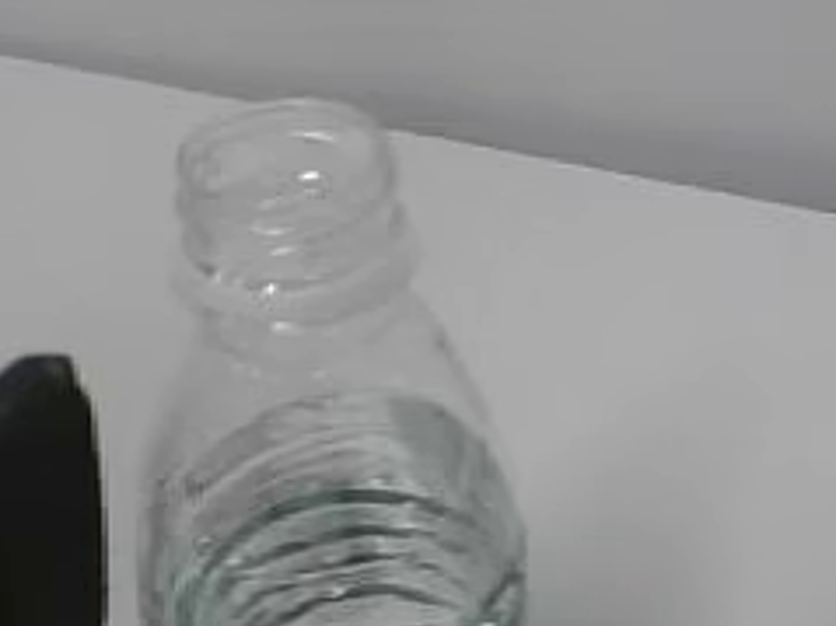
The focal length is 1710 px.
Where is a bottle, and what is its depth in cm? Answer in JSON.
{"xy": [341, 599], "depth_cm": 25.6}
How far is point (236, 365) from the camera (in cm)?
25.8
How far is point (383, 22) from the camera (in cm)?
58.8
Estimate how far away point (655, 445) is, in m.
0.441
